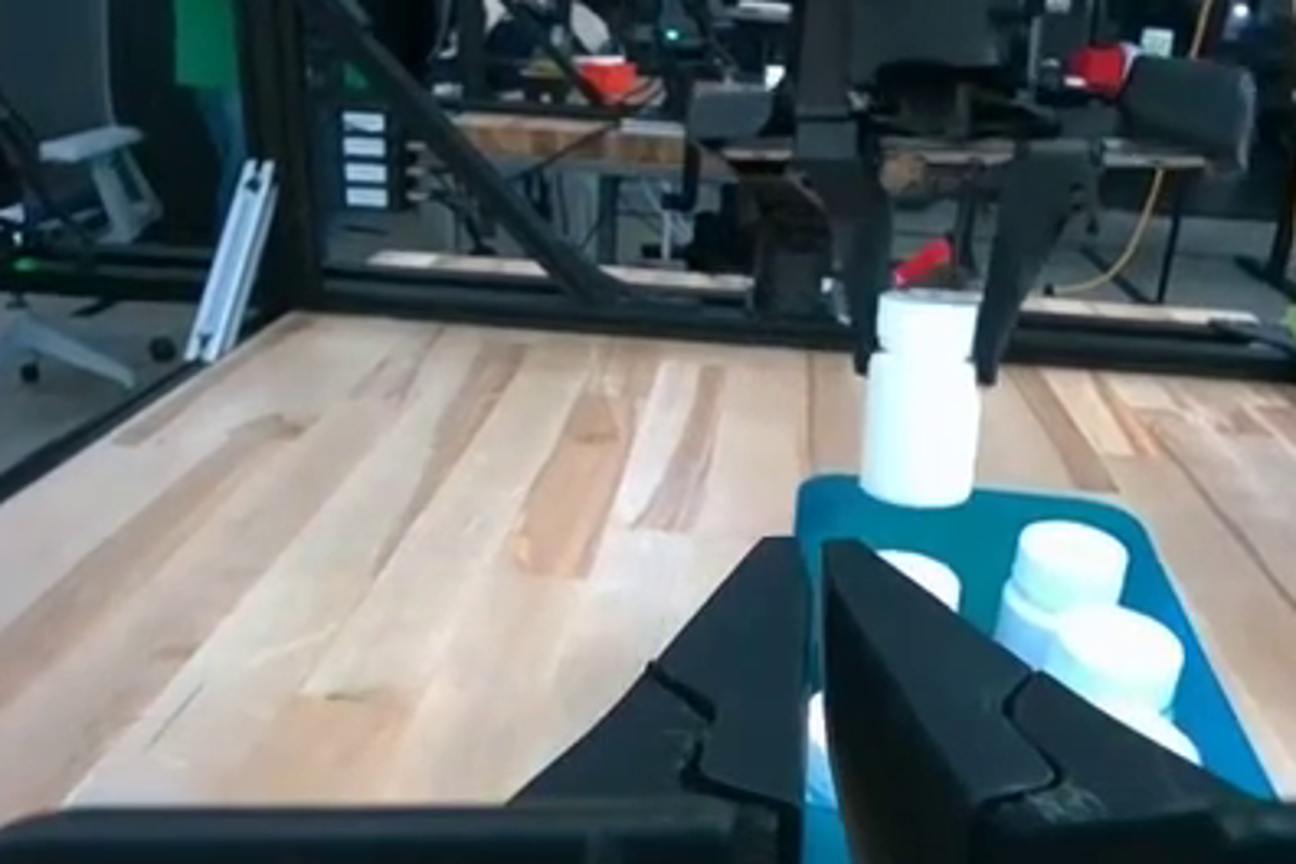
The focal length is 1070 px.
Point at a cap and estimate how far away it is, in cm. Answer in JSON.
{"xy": [921, 325], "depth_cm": 36.1}
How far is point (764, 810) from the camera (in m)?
0.06
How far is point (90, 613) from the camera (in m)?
0.41
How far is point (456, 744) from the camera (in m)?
0.35
